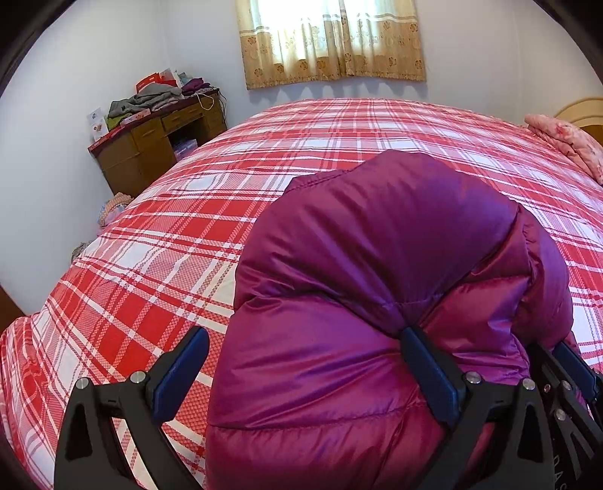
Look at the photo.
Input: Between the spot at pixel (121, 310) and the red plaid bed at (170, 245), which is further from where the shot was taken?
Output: The red plaid bed at (170, 245) is farther.
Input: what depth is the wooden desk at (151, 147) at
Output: Somewhere near 41.7 in.
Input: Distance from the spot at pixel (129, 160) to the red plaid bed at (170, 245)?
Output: Around 51.8 in, point to point.
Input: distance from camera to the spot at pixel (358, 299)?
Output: 4.1 in from the camera.
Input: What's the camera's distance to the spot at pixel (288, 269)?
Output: Estimated at 4.2 in.
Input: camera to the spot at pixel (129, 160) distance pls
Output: Somewhere near 39.1 in.
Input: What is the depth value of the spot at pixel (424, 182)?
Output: Roughly 3.8 in.
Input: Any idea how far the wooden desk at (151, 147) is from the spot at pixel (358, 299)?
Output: 59.4 in
